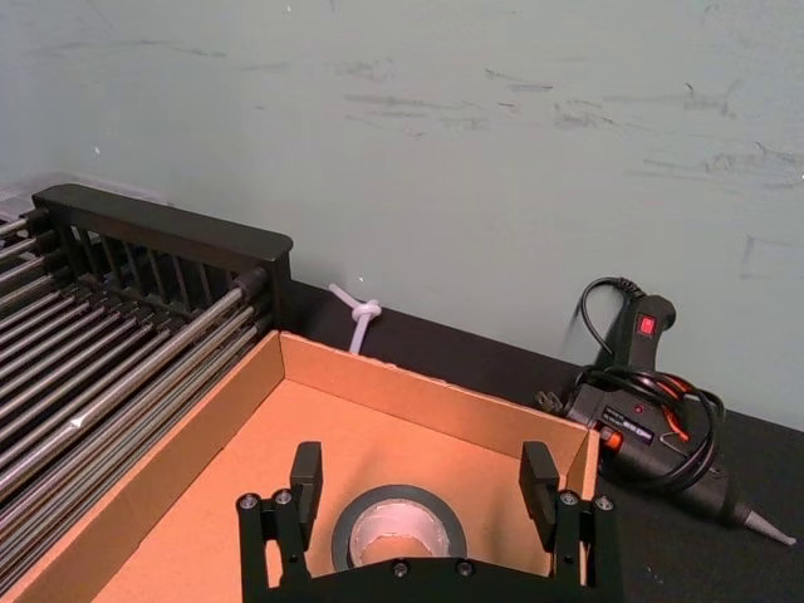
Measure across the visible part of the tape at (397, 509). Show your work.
Actual span ~ 5.7 cm
Edge pixels: (333, 531), (457, 517)
Span in the image = sqrt((457 - 333)**2 + (531 - 517)**2) = 125 px
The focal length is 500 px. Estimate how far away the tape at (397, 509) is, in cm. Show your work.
Distance = focal length * actual span / span in the image = 500 * 5.7 / 125 = 22.8 cm
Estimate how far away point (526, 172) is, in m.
0.31
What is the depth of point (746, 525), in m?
0.25
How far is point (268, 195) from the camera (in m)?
0.41
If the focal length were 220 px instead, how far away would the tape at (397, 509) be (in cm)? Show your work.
Distance = focal length * actual span / span in the image = 220 * 5.7 / 125 = 10.0 cm
